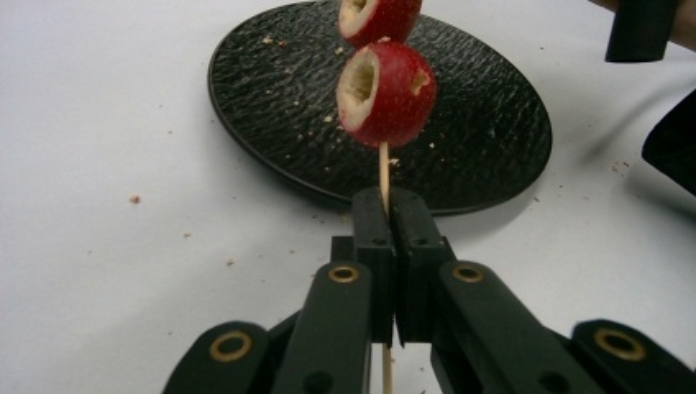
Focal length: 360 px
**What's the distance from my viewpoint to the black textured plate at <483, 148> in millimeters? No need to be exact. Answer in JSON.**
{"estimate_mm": 207}

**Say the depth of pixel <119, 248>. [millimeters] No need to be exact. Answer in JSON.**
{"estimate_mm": 149}

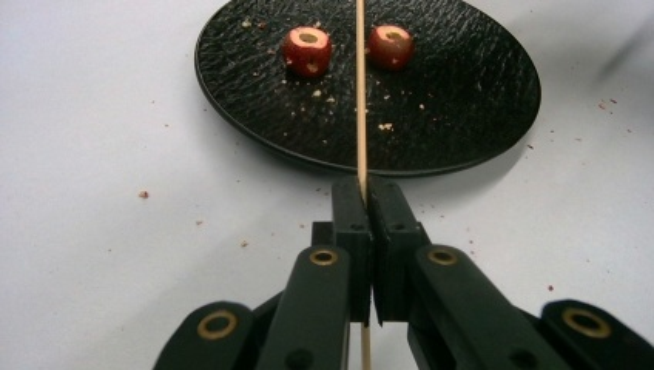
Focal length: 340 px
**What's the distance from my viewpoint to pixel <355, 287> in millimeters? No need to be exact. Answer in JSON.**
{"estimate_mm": 78}

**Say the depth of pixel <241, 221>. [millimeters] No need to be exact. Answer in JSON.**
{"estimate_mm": 154}

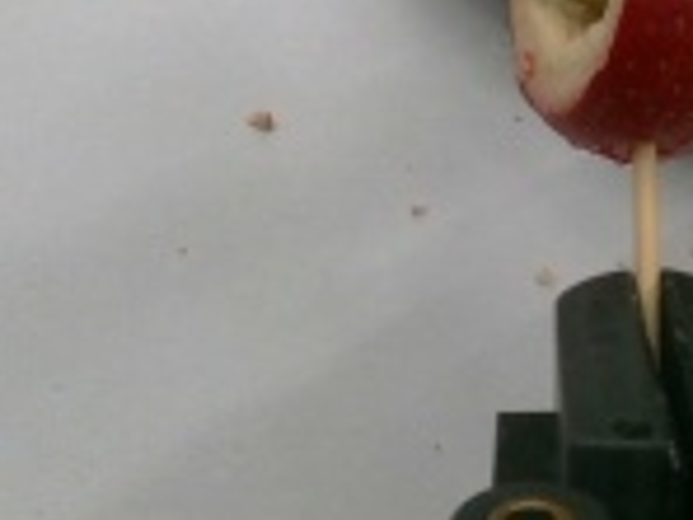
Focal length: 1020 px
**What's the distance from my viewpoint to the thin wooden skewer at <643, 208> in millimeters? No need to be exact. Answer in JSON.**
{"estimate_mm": 96}

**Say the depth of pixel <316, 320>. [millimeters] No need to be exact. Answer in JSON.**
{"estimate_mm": 156}

